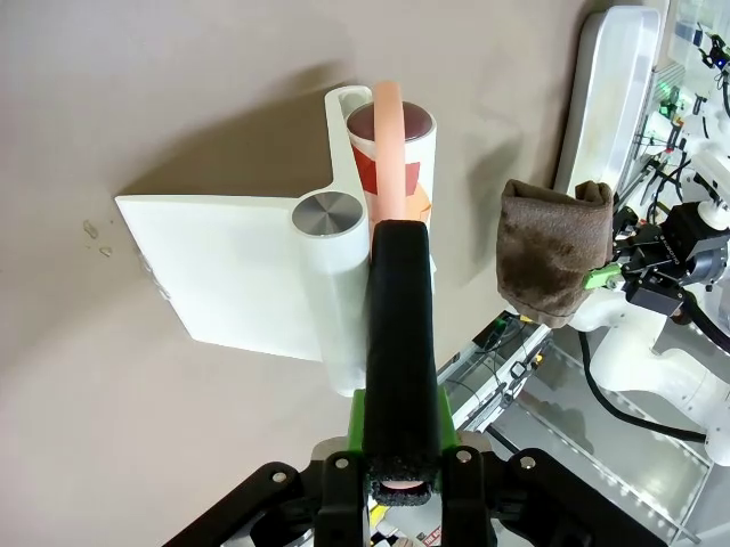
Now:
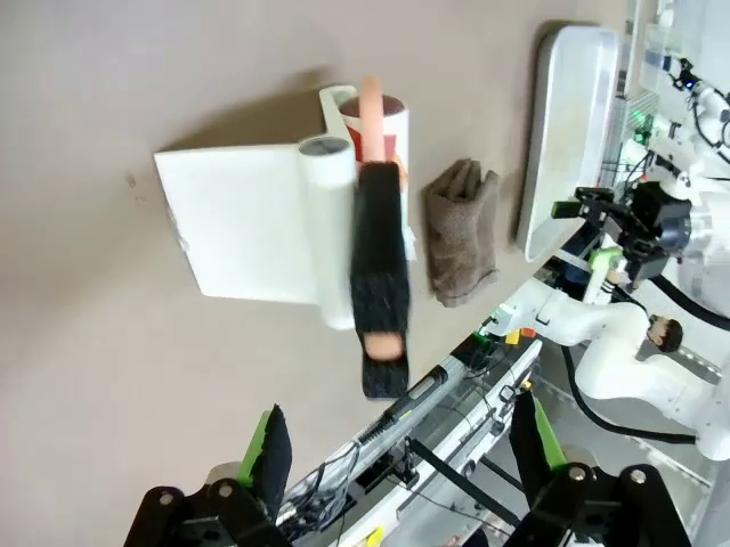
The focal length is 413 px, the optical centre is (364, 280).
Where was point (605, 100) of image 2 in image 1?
[643, 81]
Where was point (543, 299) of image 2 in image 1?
hidden
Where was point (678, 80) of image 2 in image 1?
[708, 56]
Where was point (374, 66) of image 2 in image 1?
[396, 58]
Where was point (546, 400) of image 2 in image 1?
[553, 366]
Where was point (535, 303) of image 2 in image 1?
hidden
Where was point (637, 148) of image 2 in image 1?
[662, 122]
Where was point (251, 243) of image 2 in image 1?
[241, 300]
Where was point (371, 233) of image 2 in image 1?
[389, 371]
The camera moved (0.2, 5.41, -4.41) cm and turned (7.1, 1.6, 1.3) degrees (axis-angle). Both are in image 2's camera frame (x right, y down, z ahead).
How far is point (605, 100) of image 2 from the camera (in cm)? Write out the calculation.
Same point in image 1: (643, 81)
Lens distortion: too large to triangulate
Depth ~ 59.9 cm
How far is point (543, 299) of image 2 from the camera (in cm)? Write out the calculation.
Same point in image 1: hidden, so can't triangulate
Depth ~ 89.5 cm
